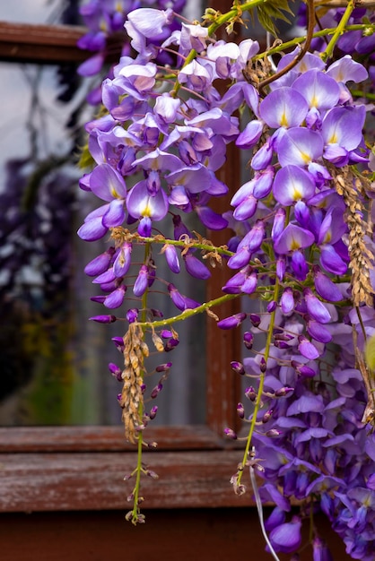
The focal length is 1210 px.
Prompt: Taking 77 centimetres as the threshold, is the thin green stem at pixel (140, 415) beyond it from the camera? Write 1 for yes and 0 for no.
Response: 0

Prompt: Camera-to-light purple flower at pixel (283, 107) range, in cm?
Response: 53.6

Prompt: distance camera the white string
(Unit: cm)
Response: 61.3

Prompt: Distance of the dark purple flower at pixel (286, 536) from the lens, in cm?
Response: 63.4

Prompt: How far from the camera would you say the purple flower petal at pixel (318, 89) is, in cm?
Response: 53.7

